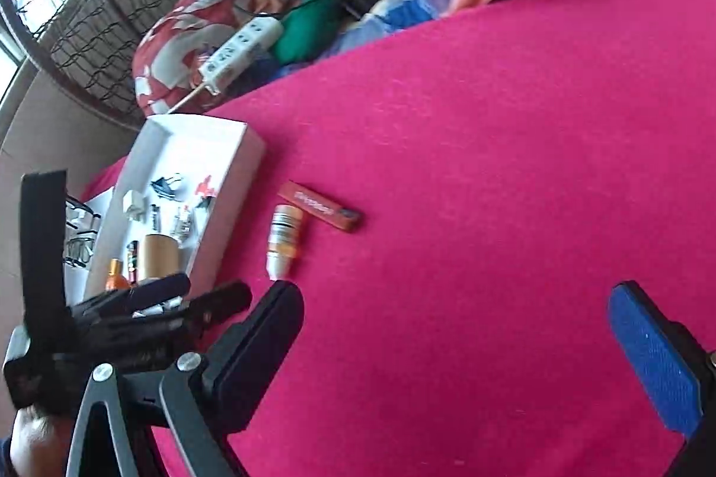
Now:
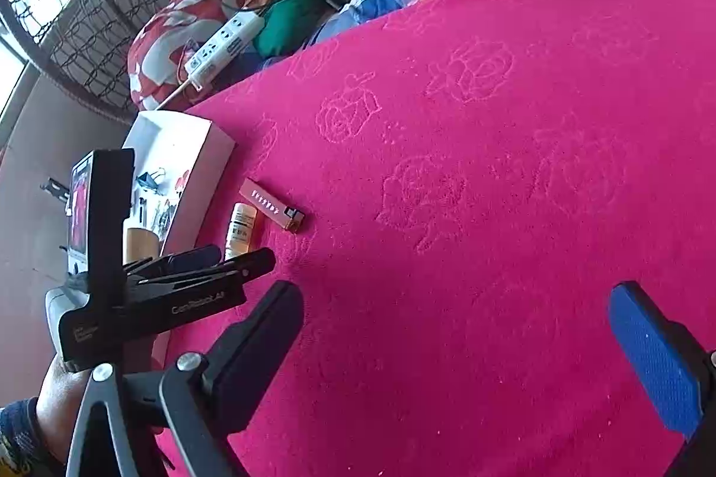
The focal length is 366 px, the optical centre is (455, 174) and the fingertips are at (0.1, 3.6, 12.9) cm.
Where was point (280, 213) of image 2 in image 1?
[333, 213]
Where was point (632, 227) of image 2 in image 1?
[651, 226]
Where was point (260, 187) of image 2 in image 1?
[305, 189]
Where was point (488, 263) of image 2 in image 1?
[525, 264]
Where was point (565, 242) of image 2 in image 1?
[591, 242]
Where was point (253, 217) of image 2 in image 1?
[299, 219]
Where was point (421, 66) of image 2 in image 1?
[465, 73]
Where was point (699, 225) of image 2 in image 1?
[709, 220]
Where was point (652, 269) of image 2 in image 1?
[668, 264]
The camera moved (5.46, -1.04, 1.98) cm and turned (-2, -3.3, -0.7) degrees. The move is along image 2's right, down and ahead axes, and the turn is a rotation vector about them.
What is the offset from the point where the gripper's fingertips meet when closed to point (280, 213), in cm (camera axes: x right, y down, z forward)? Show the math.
Match in image 1: (333, 213)
Lens distortion: too large to triangulate
Depth by eye ≈ 25.4 cm
Right of the camera ≈ -13.3 cm
Down from the camera ≈ 3.0 cm
From the fingertips = (right, down, depth) - fingertips = (-13.3, 3.0, 25.4) - (0.1, 3.6, 12.9) = (-13.4, -0.6, 12.5) cm
Between the fingers? no
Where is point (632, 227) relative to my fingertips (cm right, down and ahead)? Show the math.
Match in image 1: (651, 226)
Lens distortion: too large to triangulate
Depth by eye ≈ 18.9 cm
Right of the camera ≈ 10.1 cm
Down from the camera ≈ 3.0 cm
From the fingertips = (right, down, depth) - fingertips = (10.1, 3.0, 18.9) - (0.1, 3.6, 12.9) = (10.0, -0.6, 6.0) cm
Between the fingers? no
